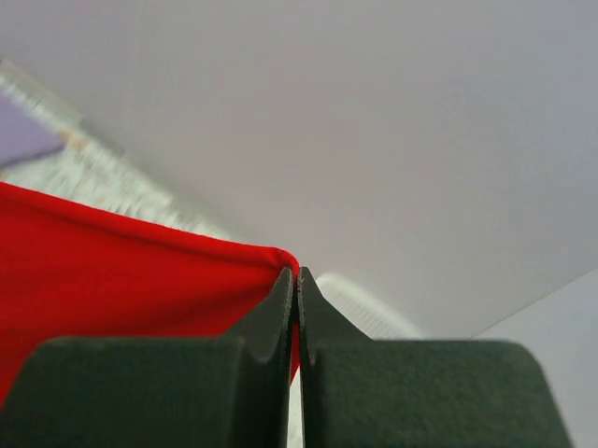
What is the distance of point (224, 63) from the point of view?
599 millimetres

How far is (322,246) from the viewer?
2.349 ft

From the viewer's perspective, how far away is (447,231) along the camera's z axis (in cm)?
58.3

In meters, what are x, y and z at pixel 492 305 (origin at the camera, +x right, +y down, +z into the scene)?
(0.330, 0.132, 0.621)

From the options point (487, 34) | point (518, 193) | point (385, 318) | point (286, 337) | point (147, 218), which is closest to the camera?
point (286, 337)

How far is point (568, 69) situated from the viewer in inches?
16.13

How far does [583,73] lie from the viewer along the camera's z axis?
406 millimetres

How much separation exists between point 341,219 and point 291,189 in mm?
106

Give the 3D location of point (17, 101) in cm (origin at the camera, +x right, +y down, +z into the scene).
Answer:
(-60.8, -27.4, 78.2)

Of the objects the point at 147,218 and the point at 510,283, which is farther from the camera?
the point at 147,218

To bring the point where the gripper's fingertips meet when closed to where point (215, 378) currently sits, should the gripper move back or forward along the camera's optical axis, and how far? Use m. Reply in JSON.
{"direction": "back", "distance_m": 0.117}

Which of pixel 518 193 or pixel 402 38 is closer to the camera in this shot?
pixel 402 38

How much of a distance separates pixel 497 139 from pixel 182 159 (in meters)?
0.573

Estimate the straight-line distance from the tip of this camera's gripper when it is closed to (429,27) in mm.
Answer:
434

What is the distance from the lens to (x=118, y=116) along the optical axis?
2.538 feet

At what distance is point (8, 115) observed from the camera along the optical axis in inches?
28.75

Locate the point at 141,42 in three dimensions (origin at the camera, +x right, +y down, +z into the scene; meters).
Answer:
(-0.282, -0.332, 0.649)

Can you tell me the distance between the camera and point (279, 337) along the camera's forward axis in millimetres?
79

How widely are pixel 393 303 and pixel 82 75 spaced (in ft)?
2.586

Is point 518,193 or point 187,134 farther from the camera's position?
point 187,134

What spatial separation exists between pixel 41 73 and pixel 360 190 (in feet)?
2.476

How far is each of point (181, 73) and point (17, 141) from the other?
1.163ft

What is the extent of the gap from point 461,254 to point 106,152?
0.740 m

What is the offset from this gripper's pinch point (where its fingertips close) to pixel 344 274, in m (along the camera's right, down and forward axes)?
(0.091, 0.074, 0.582)

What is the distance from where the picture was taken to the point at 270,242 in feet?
2.524

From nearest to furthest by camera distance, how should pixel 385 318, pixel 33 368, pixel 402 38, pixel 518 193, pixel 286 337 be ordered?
pixel 33 368 → pixel 286 337 → pixel 402 38 → pixel 518 193 → pixel 385 318

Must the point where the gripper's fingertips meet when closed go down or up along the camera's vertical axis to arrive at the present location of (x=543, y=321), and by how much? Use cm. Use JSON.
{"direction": "down", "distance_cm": 11.8}
